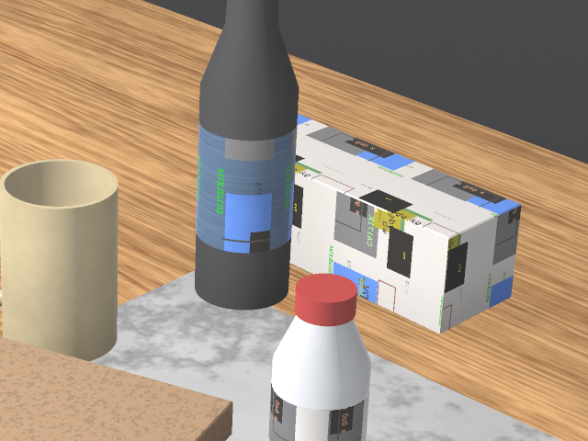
**Question:** Using depth, how far is the bottle located at <321, 367> from the box located at <400, 229>?
**Answer:** 10.0 in

**Question:** What is the true 3D distance from point <324, 429> to point <373, 89>?
**Answer:** 24.8 in

**Question:** Along the viewing direction, how far away is the bottle located at <321, 367>?
**Answer:** 34.6 in

**Question:** How much distance lies between point <468, 79> and point <24, 254>, point to point?
**Answer:** 92.7 in

**Question:** Tell me if the box located at <400, 229> is beyond 20 in from the camera.
**Answer:** Yes

**Question:** How far is point <324, 429> from me, looking through this camera?
**Answer:** 35.1 in

**Question:** I'd like to know the distance between point <178, 388> and point <275, 180>.
**Answer:** 6.3 in

**Question:** From the camera, how far is point <550, 214>?
**Answer:** 50.6 in

